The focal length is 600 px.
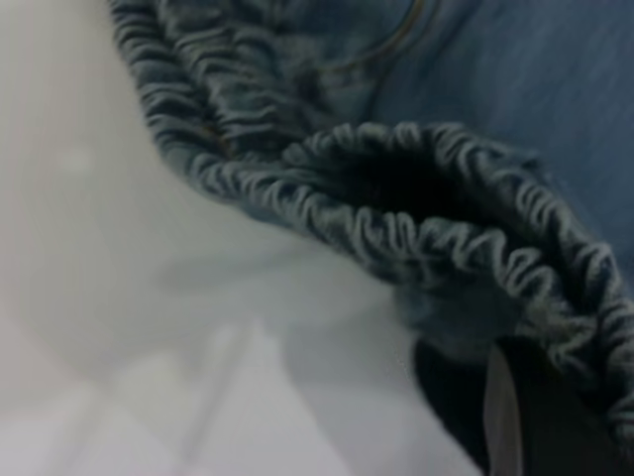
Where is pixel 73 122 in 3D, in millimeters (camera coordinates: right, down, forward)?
(-74, -37, 182)

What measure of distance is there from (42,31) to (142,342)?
9.8 centimetres

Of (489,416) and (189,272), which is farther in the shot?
(189,272)

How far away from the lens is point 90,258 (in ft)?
0.622

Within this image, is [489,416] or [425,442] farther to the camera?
[425,442]

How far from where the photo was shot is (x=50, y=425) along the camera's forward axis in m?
0.192

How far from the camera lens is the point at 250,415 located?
0.216 m

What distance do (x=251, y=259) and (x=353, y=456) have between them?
8.8 centimetres

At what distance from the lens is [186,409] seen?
0.207 m

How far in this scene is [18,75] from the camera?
0.175m

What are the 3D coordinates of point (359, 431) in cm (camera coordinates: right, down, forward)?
(1.3, 7.2, 23.3)

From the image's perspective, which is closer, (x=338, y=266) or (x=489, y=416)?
(x=489, y=416)

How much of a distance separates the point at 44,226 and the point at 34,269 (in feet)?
0.044

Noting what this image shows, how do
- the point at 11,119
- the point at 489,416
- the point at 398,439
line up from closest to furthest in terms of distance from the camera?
the point at 489,416
the point at 11,119
the point at 398,439

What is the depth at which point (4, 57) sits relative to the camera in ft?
0.567

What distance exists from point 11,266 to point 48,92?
0.172ft

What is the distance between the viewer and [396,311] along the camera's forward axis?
9.16 inches

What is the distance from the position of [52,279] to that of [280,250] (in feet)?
0.239

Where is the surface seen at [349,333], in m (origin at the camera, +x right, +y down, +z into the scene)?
(0.009, 0.033, 0.227)

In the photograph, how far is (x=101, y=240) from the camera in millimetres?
190

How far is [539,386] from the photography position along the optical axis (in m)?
0.104

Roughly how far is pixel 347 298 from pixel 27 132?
118 mm

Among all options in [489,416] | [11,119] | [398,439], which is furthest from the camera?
[398,439]
